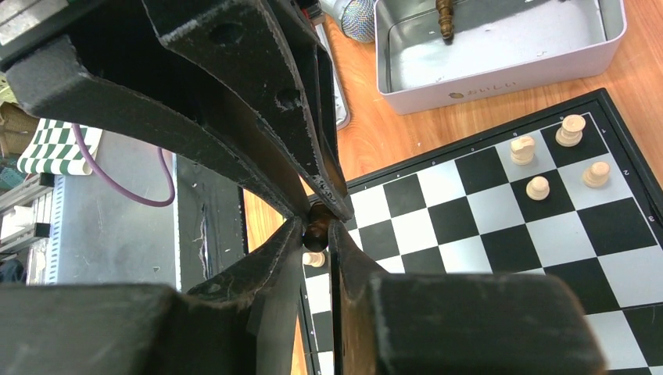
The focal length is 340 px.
est. distance the surface at 639,63 to the surface at 344,164: 27.1 centimetres
nearer of the surface at 344,164 and the surface at 639,63: the surface at 639,63
est. distance the surface at 25,259 to the surface at 525,241: 93.2 centimetres
the surface at 525,241 z distance from camera: 26.5 centimetres
